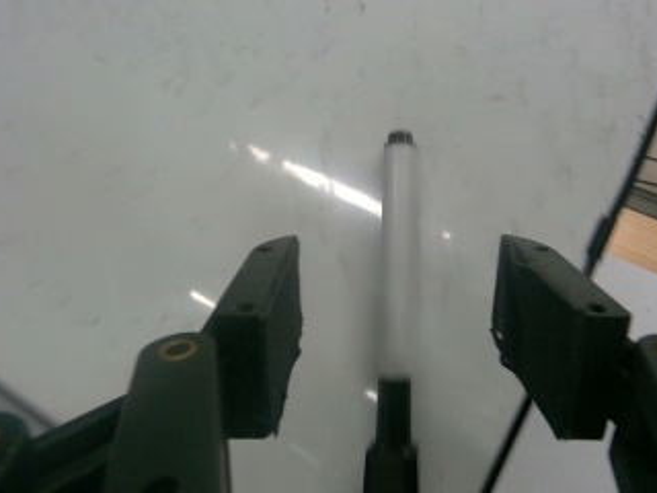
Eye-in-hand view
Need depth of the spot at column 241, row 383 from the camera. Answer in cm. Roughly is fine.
7 cm.
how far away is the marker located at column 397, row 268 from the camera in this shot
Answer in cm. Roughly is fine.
14 cm.
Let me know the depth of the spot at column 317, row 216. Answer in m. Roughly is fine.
0.15 m.
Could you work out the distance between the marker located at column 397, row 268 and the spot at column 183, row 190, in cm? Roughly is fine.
9 cm.
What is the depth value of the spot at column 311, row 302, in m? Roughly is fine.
0.15 m.
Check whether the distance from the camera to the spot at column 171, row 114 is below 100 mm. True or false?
False.
